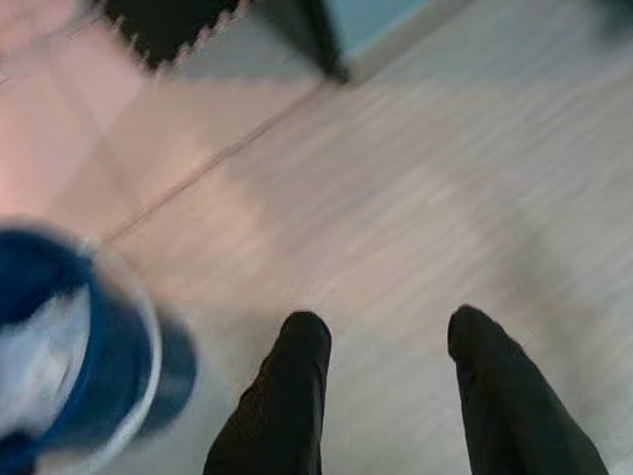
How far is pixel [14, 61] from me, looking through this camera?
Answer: Measured from the camera, pixel [14, 61] is 116.8cm away.
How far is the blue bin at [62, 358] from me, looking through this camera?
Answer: The distance between the lens and the blue bin at [62, 358] is 72.3cm.
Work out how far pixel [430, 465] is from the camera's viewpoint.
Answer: Pixel [430, 465] appears at a camera distance of 66.3cm.
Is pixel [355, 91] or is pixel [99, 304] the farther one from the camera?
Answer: Comparing how far pixel [355, 91] and pixel [99, 304] are from the camera, the farther is pixel [355, 91].
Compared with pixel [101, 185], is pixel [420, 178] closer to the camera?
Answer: yes
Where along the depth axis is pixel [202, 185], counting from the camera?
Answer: The estimated depth of pixel [202, 185] from the camera is 92.6cm.
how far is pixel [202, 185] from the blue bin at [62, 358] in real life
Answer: A string stretched from the blue bin at [62, 358] to pixel [202, 185] would measure 36.2cm.
